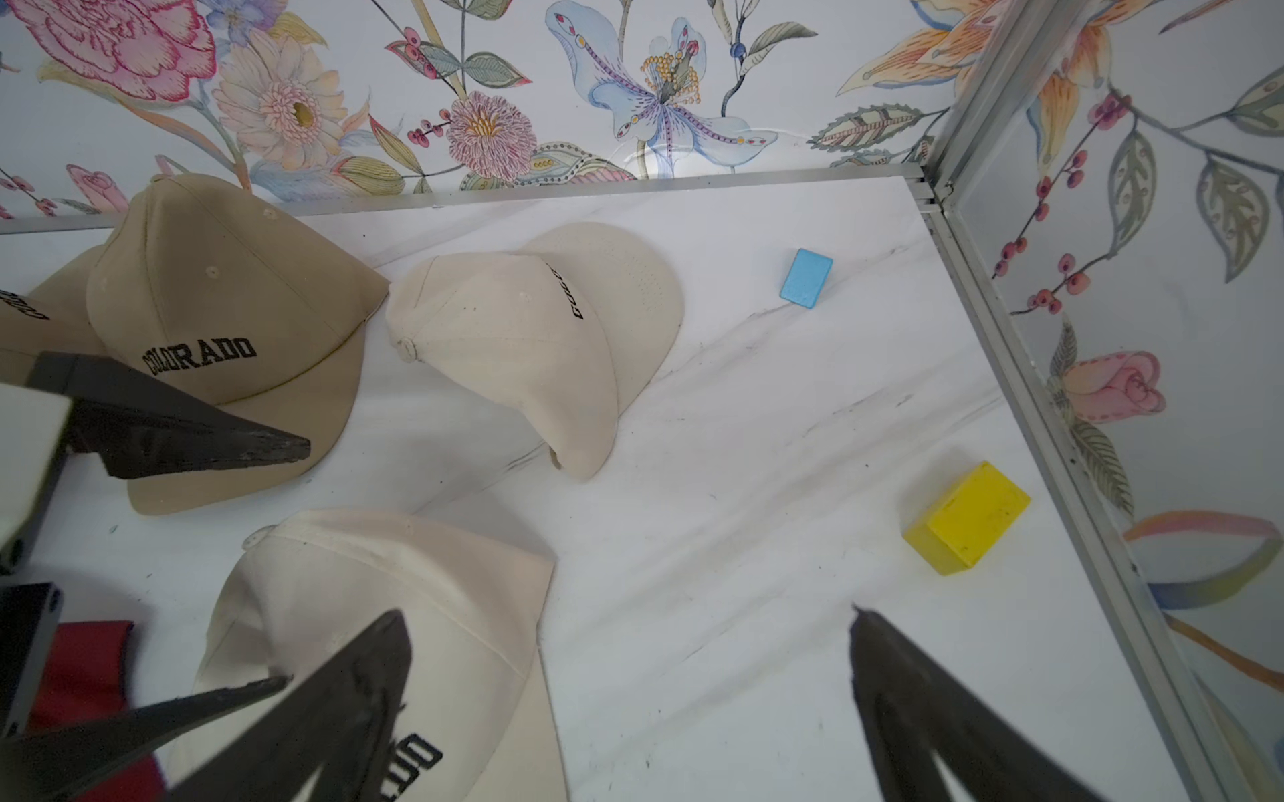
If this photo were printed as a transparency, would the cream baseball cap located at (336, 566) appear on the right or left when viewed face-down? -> right
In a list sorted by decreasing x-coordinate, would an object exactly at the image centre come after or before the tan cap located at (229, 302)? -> before
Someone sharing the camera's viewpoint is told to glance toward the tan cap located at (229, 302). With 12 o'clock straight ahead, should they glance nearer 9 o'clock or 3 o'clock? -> 9 o'clock
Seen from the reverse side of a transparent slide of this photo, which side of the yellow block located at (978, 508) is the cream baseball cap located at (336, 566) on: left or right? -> right
